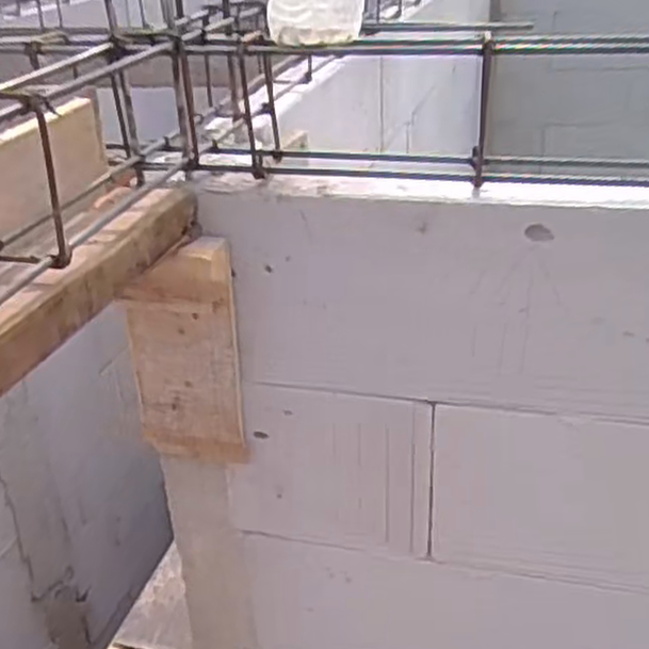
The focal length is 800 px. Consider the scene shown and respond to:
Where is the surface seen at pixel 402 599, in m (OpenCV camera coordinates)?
(0.090, 0.317, 0.921)

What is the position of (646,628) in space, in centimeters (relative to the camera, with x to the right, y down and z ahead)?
(35.2, 33.2, 88.0)

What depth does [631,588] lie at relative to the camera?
87.8 cm

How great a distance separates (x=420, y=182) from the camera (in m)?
0.709

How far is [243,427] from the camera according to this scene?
83.0 cm

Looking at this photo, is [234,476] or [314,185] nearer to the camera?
[314,185]

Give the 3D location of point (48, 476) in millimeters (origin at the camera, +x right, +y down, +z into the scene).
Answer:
(-760, 419, 2179)

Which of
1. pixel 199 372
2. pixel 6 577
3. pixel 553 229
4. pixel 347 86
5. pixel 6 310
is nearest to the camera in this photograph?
pixel 6 310

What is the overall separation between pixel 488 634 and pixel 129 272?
2.060 feet

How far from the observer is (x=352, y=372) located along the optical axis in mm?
778

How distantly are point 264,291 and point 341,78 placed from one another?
0.539 metres

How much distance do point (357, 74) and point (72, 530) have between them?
1673 mm

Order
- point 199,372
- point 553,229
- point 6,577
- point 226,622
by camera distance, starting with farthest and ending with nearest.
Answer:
1. point 6,577
2. point 226,622
3. point 199,372
4. point 553,229

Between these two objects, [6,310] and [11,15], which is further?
[11,15]

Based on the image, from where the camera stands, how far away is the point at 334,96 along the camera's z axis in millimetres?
1141

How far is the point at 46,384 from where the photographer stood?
6.890 feet

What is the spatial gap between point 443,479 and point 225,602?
1.098ft

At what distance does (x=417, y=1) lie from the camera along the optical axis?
1.739 m

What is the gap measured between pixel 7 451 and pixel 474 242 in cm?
164.6

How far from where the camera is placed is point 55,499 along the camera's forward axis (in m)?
2.231

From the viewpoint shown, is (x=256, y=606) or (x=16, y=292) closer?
(x=16, y=292)

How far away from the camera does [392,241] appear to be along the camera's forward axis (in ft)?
2.299
